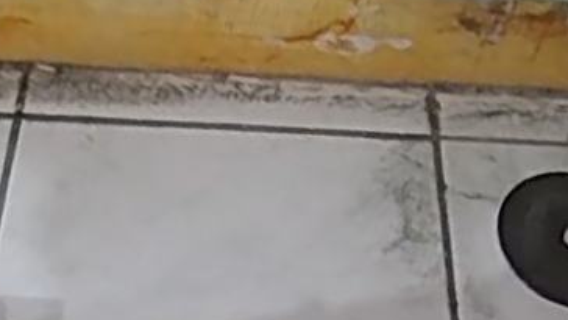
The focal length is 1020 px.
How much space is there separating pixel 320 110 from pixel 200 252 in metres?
0.15

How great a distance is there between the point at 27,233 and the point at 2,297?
4.8cm

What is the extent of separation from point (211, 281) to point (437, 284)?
0.485ft

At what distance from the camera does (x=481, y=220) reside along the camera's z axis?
0.70 m

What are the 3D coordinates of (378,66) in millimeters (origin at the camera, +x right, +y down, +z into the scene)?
(69, -69, 746)

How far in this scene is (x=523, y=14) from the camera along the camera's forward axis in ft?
2.31

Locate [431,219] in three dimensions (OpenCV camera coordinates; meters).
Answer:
(0.101, 0.040, 0.703)

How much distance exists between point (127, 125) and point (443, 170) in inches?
8.97

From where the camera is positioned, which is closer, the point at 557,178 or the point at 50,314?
the point at 50,314

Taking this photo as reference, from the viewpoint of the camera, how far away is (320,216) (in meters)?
0.70

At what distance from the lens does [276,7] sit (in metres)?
0.70

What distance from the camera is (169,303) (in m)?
0.65

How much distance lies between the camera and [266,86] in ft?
2.47

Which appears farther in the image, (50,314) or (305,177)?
(305,177)

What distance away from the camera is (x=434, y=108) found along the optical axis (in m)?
0.76

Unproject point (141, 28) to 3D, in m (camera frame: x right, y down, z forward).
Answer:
(-0.102, -0.093, 0.718)

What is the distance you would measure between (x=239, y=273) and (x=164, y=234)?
5.7cm

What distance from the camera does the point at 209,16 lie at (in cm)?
70.3

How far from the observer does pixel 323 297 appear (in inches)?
26.17
